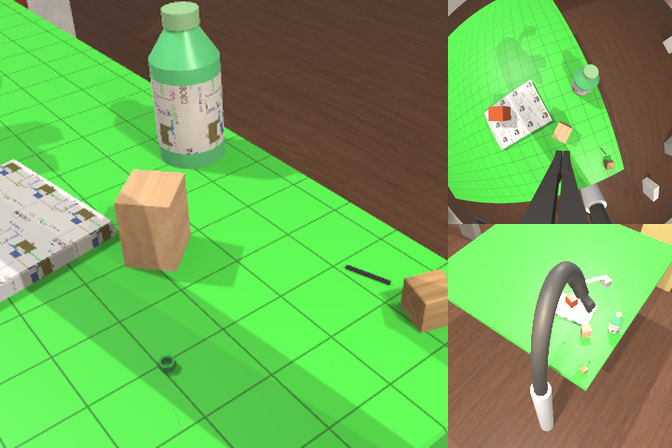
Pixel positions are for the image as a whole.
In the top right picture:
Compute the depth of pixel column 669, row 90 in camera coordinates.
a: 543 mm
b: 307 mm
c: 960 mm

c: 960 mm

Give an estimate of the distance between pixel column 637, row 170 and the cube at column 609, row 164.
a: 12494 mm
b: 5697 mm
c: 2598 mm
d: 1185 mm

d: 1185 mm

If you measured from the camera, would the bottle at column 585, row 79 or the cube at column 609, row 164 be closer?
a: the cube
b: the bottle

b: the bottle

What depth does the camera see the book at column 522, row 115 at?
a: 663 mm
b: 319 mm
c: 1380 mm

b: 319 mm

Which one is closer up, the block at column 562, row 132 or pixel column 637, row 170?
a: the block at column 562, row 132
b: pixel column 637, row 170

a: the block at column 562, row 132

